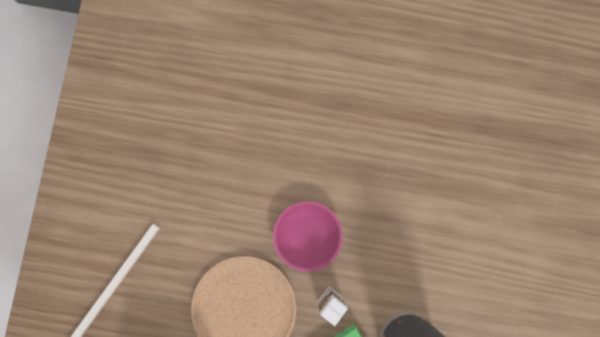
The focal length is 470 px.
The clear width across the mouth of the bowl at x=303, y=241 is 8 centimetres.
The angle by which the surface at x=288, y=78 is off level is 0 deg.
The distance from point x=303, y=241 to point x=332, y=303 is 10 centimetres.
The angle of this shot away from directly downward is 5 deg.
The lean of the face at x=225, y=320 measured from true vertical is 90 deg.
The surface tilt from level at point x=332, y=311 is 1 deg.
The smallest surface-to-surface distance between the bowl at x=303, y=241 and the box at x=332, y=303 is 3 centimetres.
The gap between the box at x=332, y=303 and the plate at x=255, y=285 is 3 centimetres.
